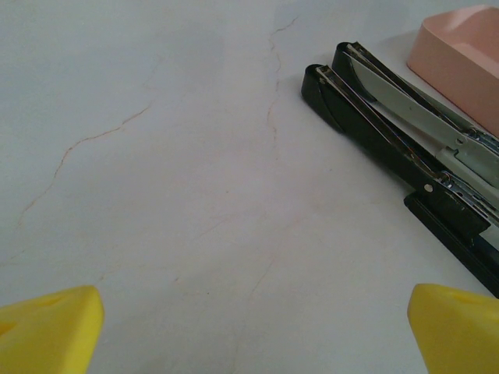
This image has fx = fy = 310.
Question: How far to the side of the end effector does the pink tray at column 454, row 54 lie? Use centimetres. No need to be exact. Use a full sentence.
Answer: For the fingers to line up with the pink tray at column 454, row 54, the hand should shift 19 centimetres to the right.

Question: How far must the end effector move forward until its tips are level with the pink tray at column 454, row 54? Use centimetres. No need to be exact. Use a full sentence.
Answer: The forward distance from the fingertips along the gripper's axis to the pink tray at column 454, row 54 is 24 centimetres.

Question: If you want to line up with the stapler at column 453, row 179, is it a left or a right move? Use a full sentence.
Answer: To bring the tool in line with the stapler at column 453, row 179, nudge it right.

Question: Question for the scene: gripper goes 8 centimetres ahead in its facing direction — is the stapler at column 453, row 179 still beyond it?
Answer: Yes

